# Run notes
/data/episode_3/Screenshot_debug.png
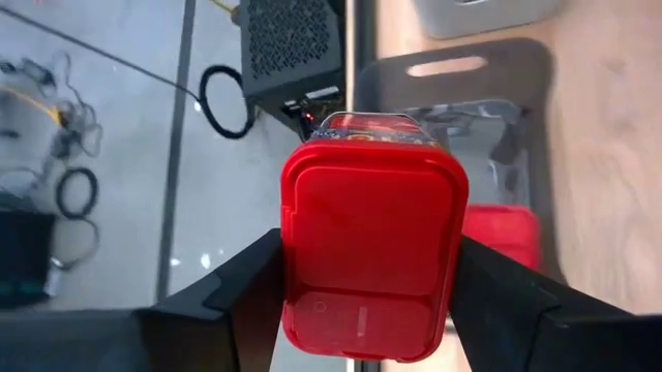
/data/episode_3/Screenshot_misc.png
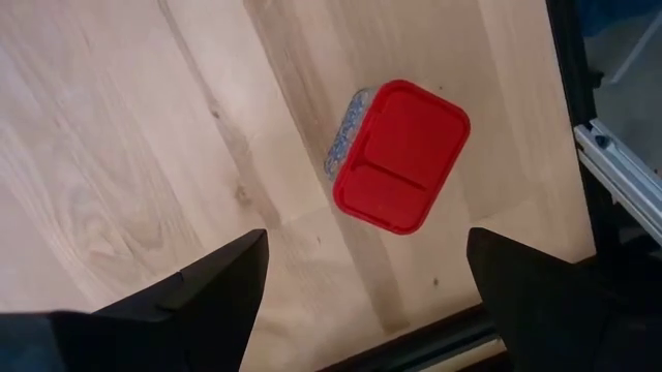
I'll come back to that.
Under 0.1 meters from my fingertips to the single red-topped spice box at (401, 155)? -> yes
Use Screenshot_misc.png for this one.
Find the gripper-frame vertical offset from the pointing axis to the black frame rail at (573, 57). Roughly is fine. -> up 0.06 meters
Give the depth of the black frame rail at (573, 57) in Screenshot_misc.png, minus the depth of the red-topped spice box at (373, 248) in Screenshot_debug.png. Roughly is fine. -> 0.14 meters
